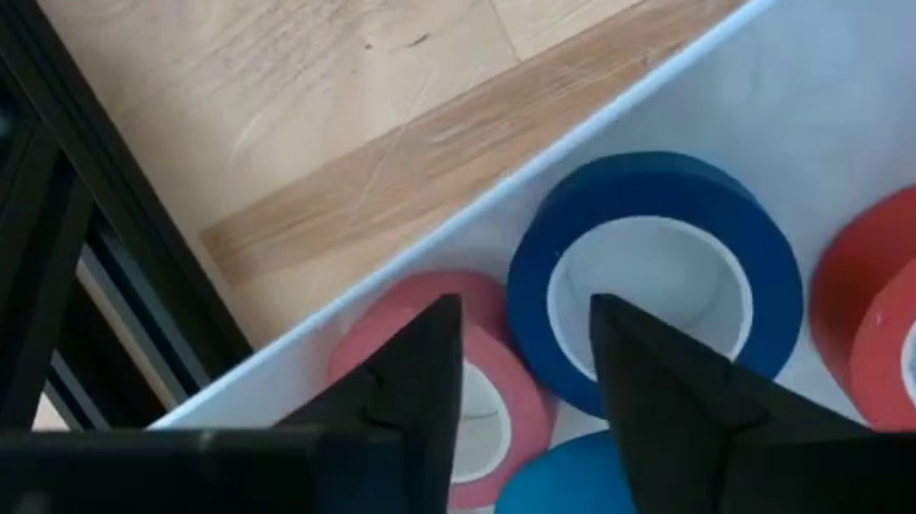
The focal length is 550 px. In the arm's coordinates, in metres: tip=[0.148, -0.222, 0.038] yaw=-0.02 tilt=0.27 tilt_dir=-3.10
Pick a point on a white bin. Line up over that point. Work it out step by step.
White bin: at (834, 95)
Spot straight below the gripper: (535, 281)
Offset right in the image: about 0.059 m
Offset up in the image: about 0.039 m
Image right, in the arm's axes = (cos(yaw), sin(yaw)) = (cos(-0.02), sin(-0.02)) = (1.000, -0.020)
Image up, in the arm's axes = (-sin(yaw), cos(yaw)) = (0.020, 1.000)
Move = offset right * image right + offset up * image up = 0.059 * (1.000, -0.020) + 0.039 * (0.020, 1.000) = (0.060, 0.038) m
Target = tip + move = (0.148, -0.222) + (0.060, 0.038) = (0.208, -0.184) m
Length of the move = sqrt(0.060^2 + 0.038^2) = 0.071 m
Lined up to begin with (within 0.02 m)? 0.071 >= 0.02, so no
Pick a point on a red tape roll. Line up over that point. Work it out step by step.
Red tape roll: at (901, 236)
Spot straight below the gripper: (535, 281)
Offset right in the image: about 0.073 m
Offset up in the image: about 0.012 m
Image right, in the arm's axes = (cos(yaw), sin(yaw)) = (cos(-0.02), sin(-0.02)) = (1.000, -0.020)
Image up, in the arm's axes = (-sin(yaw), cos(yaw)) = (0.020, 1.000)
Move = offset right * image right + offset up * image up = 0.073 * (1.000, -0.020) + 0.012 * (0.020, 1.000) = (0.073, 0.011) m
Target = tip + move = (0.148, -0.222) + (0.073, 0.011) = (0.221, -0.211) m
Length of the move = sqrt(0.073^2 + 0.011^2) = 0.074 m
Lined up to begin with (within 0.02 m)? 0.074 >= 0.02, so no
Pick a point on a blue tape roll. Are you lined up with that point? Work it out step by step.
Blue tape roll: at (655, 184)
Spot straight below the gripper: (535, 281)
Offset right in the image: about 0.023 m
Offset up in the image: about 0.023 m
Image right, in the arm's axes = (cos(yaw), sin(yaw)) = (cos(-0.02), sin(-0.02)) = (1.000, -0.020)
Image up, in the arm's axes = (-sin(yaw), cos(yaw)) = (0.020, 1.000)
Move = offset right * image right + offset up * image up = 0.023 * (1.000, -0.020) + 0.023 * (0.020, 1.000) = (0.023, 0.023) m
Target = tip + move = (0.148, -0.222) + (0.023, 0.023) = (0.171, -0.199) m
Length of the move = sqrt(0.023^2 + 0.023^2) = 0.033 m
Lined up (within 0.02 m)? 0.033 >= 0.02, so no
